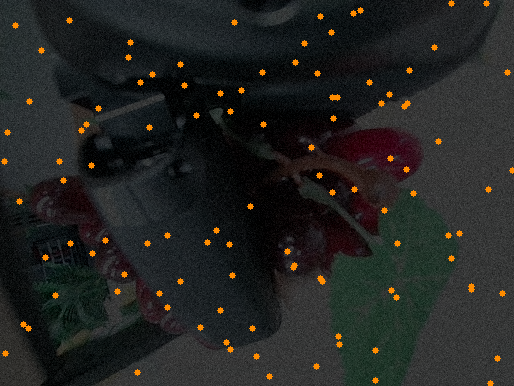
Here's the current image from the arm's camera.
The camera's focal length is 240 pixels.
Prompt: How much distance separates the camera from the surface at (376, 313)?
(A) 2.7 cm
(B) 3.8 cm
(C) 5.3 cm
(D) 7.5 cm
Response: D

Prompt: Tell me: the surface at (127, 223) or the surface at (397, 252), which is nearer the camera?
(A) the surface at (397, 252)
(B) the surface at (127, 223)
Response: B

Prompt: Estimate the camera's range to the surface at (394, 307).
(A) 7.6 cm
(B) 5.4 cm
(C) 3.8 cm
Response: A

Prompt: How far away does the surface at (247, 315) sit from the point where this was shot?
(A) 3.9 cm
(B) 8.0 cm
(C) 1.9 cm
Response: B

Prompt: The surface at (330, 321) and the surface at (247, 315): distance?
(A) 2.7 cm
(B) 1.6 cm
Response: A

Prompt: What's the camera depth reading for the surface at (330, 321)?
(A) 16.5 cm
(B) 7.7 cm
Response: B

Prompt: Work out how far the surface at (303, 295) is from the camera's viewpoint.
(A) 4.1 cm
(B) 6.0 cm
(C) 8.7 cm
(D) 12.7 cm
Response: C

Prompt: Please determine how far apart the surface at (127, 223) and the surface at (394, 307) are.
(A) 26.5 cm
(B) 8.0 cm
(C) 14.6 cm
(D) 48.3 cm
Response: B

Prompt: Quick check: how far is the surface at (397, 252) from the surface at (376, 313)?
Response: 2.1 cm.

